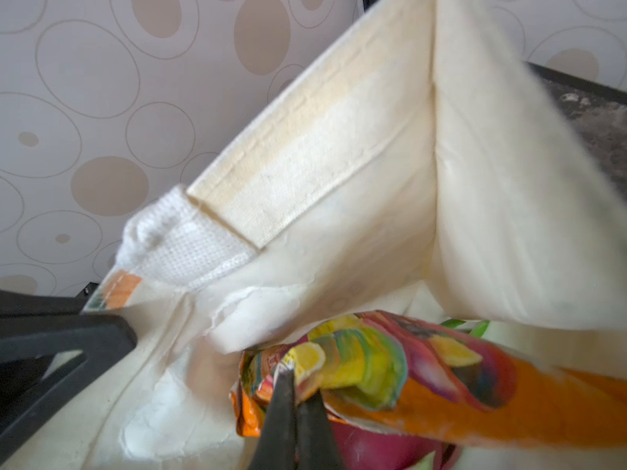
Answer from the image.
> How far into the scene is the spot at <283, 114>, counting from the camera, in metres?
0.072 metres
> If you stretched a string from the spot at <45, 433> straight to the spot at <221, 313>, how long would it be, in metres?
0.082 metres
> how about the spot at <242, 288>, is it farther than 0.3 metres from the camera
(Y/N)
N
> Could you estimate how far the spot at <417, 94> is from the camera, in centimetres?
6.2 centimetres
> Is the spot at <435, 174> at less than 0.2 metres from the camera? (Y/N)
Y
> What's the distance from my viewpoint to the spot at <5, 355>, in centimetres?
8.0 centimetres
